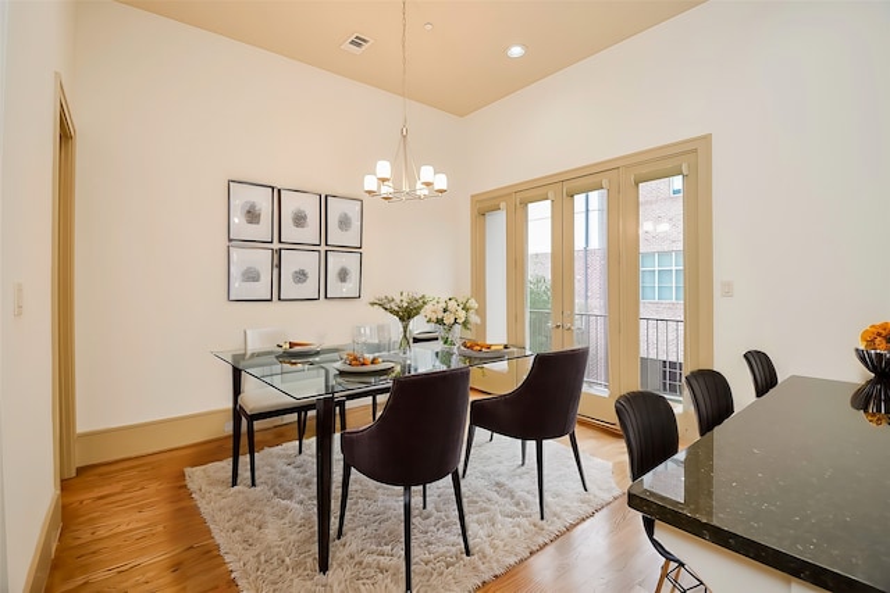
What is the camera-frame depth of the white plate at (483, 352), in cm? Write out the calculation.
Edge pixels: (459, 352), (506, 354)
Real size parallel to the image plane ≈ 31.0 cm
Size in pixels = sqrt((506 - 459)^2 + (354 - 352)^2) = 47 px
Focal length ≈ 420 px
Depth = focal length * real size / size in pixels = 420 * 31.0 / 47 = 277.0 cm
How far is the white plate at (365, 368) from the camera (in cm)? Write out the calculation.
Edge pixels: (334, 367), (394, 367)
Real size parallel to the image plane ≈ 31.7 cm
Size in pixels = 394 - 334 = 60 px
Depth = focal length * real size / size in pixels = 420 * 31.7 / 60 = 221.9 cm
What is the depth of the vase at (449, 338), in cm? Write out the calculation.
Edge pixels: (453, 324), (453, 352)
Real size parallel to the image plane ≈ 19.2 cm
Size in pixels = 352 - 324 = 28 px
Depth = focal length * real size / size in pixels = 420 * 19.2 / 28 = 288.0 cm
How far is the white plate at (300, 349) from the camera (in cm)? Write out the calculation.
Edge pixels: (280, 347), (320, 349)
Real size parallel to the image plane ≈ 25.5 cm
Size in pixels = sqrt((320 - 280)^2 + (349 - 347)^2) = 40 px
Depth = focal length * real size / size in pixels = 420 * 25.5 / 40 = 267.8 cm
